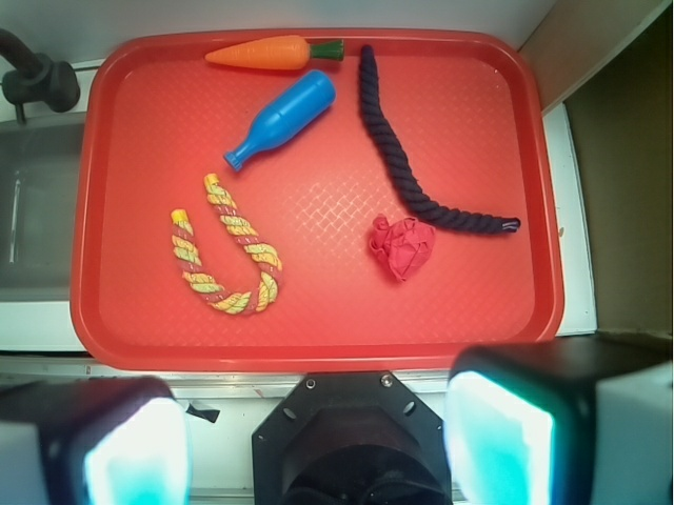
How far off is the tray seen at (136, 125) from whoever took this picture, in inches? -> About 12.3 in from the camera.
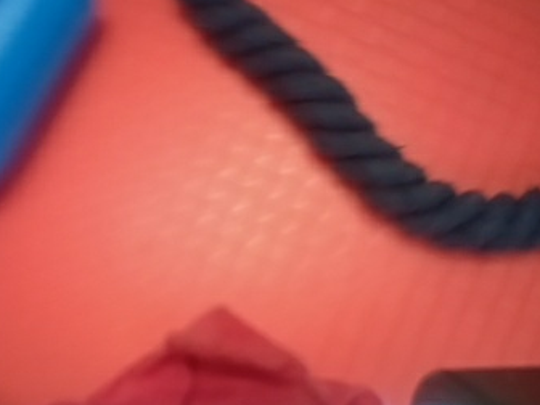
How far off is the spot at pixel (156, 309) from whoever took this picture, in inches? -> About 6.4 in from the camera.
